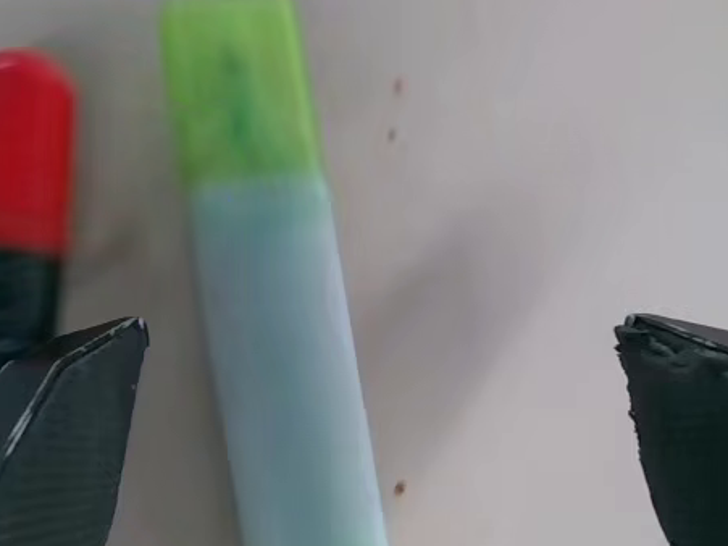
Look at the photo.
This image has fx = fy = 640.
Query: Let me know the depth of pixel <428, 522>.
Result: 5 in
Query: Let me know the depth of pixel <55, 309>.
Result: 4 in
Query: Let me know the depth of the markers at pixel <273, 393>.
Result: 4 in
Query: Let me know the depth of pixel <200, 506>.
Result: 4 in
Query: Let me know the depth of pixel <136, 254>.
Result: 4 in
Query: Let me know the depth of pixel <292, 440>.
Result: 4 in
